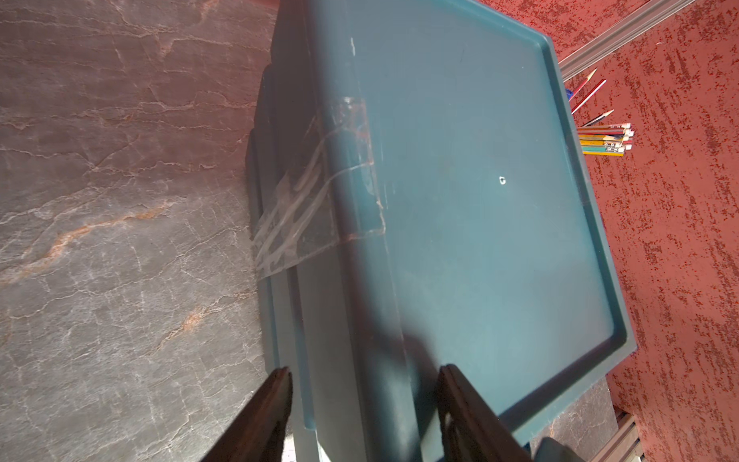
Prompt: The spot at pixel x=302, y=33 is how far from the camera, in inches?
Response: Maybe 4.2 in.

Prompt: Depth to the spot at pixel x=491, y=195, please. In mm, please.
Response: Its depth is about 134 mm.

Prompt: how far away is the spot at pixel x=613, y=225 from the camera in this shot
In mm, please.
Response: Roughly 601 mm from the viewpoint.

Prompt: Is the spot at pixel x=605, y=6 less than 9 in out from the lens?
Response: nope

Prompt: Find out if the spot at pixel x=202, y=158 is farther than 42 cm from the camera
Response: nope

